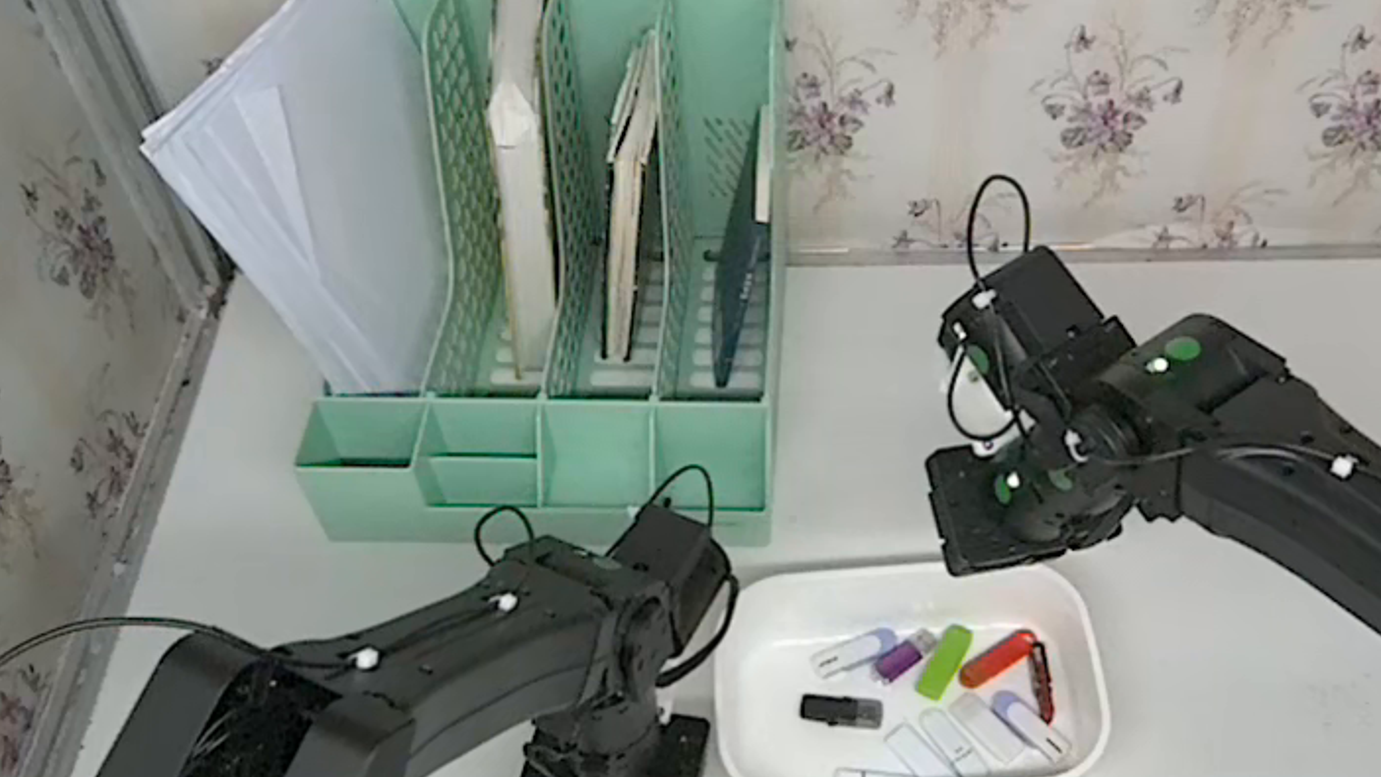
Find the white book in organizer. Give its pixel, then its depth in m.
(528, 227), 1.011 m
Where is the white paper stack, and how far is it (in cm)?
(347, 225), 99.4 cm
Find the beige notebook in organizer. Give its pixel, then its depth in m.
(628, 221), 1.034 m
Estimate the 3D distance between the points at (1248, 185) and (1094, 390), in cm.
68.0
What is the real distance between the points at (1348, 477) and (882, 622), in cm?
48.3
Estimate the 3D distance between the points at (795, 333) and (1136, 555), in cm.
36.4
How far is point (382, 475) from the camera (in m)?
0.988
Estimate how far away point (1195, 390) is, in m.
0.615
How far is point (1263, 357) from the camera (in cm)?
62.0
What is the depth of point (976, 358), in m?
0.703
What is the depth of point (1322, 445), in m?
0.578
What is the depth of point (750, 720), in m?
0.958
